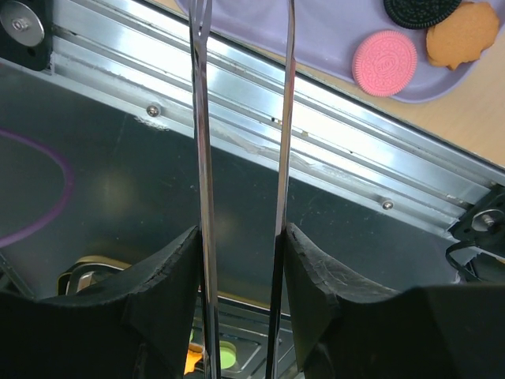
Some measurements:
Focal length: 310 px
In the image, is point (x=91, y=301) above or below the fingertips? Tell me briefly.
Point (x=91, y=301) appears below the fingertips in the image.

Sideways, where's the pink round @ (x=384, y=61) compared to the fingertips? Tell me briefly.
9.8 cm right or so.

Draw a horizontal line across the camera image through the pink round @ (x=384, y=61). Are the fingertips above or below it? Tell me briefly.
The fingertips appear below the pink round @ (x=384, y=61) in the camera image.

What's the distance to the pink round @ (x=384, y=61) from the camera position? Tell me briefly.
21.7 cm or so.

